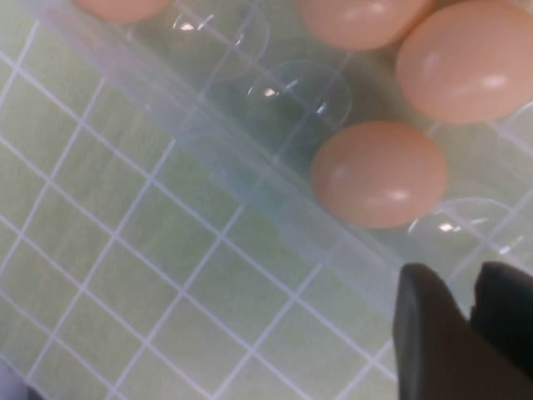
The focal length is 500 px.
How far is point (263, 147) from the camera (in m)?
0.25
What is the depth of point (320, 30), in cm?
19.6
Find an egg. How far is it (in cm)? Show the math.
Position in the image: (380, 174)
Endpoints: (311, 174), (446, 174)
Apparent size = 446 - 311 = 135 px
Actual size ≈ 5.2 cm
Distance = focal length * actual size / apparent size = 500 * 5.2 / 135 = 19.3 cm
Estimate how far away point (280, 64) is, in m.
0.24
